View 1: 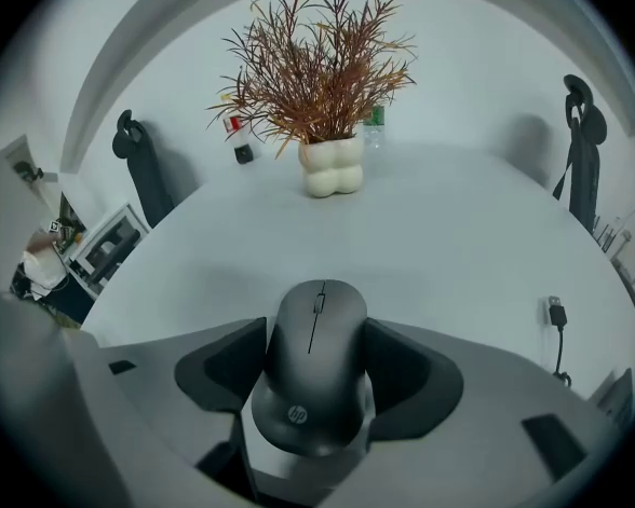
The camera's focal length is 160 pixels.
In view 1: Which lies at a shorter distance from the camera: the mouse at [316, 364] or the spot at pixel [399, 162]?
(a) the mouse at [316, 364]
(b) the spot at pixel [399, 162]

a

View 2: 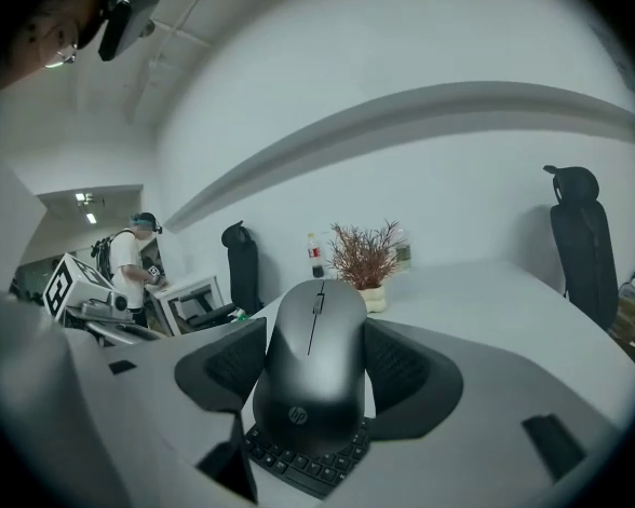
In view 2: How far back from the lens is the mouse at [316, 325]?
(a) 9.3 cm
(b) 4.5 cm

a

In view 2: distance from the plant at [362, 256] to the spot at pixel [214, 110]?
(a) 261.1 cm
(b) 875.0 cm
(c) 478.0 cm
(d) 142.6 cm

d

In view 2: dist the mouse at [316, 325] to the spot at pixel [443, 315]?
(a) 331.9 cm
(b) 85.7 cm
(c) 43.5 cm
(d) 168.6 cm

c

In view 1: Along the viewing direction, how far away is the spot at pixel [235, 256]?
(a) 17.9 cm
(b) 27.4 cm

a

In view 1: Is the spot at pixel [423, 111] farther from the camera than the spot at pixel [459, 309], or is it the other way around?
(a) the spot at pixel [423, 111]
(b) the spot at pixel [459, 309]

a

